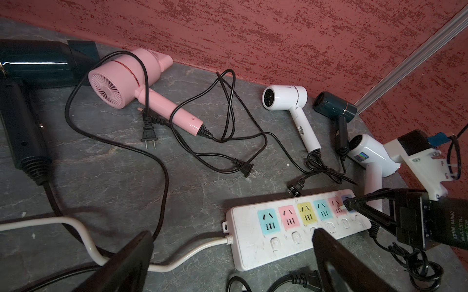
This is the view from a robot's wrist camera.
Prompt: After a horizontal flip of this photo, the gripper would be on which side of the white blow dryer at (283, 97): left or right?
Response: Right

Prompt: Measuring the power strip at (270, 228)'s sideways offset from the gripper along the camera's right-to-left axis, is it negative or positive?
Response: Negative

